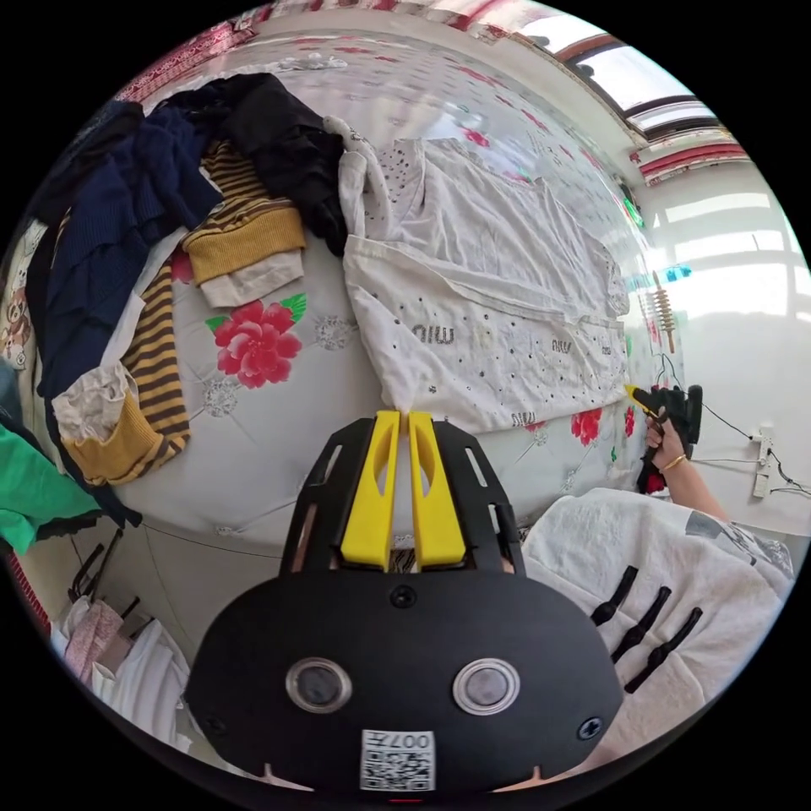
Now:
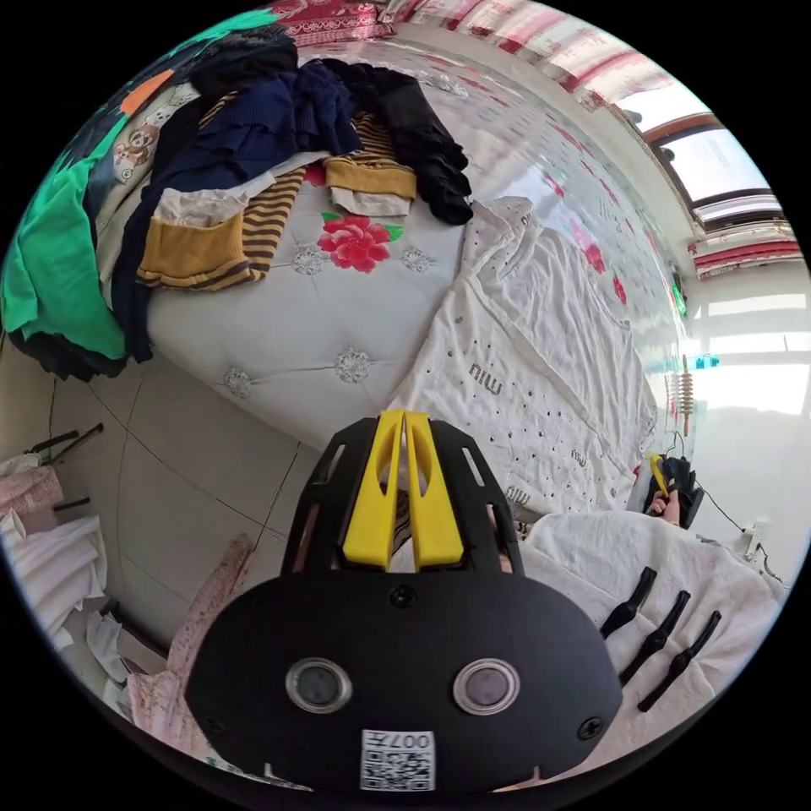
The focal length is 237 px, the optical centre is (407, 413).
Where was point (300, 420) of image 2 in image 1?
hidden
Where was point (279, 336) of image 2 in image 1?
[236, 489]
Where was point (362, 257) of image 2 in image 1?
[272, 361]
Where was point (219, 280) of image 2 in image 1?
[154, 462]
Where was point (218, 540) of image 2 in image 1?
hidden
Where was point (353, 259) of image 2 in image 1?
[264, 370]
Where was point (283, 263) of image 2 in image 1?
[198, 411]
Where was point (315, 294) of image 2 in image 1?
[245, 433]
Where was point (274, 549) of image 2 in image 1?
hidden
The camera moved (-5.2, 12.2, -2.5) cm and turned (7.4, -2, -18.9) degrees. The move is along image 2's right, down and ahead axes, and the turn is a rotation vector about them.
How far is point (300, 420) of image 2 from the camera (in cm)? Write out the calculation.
Match in image 1: hidden, so can't triangulate
Depth by eye ~ 23.9 cm
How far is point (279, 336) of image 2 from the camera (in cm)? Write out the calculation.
Match in image 1: (236, 489)
Lens distortion: too large to triangulate
Depth by eye ~ 21.8 cm
